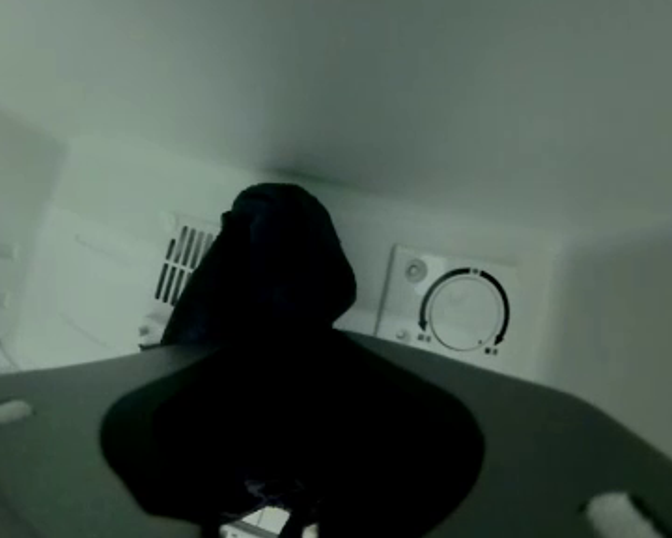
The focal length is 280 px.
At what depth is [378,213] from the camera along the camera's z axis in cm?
13.9

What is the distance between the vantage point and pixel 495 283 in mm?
137

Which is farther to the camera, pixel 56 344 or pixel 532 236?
pixel 56 344

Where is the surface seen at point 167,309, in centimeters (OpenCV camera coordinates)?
(-9.6, 2.7, 14.9)

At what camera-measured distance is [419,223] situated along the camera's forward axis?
13.8 cm

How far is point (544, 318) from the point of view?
132mm

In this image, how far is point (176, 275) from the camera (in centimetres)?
14.9

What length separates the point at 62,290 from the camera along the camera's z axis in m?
0.15

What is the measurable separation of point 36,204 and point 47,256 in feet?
0.14

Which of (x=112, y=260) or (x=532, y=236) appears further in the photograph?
(x=112, y=260)

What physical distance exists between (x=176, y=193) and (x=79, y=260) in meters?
0.09

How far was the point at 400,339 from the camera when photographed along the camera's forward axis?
0.466 feet

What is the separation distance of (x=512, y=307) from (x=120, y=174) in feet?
0.80

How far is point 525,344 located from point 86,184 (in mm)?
285

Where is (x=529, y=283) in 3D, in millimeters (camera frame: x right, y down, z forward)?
(97, 11, 134)

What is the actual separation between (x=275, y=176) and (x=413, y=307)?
0.10m

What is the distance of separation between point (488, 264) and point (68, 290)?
0.858 feet

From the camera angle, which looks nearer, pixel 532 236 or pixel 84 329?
pixel 532 236

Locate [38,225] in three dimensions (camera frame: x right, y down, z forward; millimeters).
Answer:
(-226, -18, 148)

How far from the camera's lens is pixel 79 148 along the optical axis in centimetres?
14.3

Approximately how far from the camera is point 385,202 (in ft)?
0.45
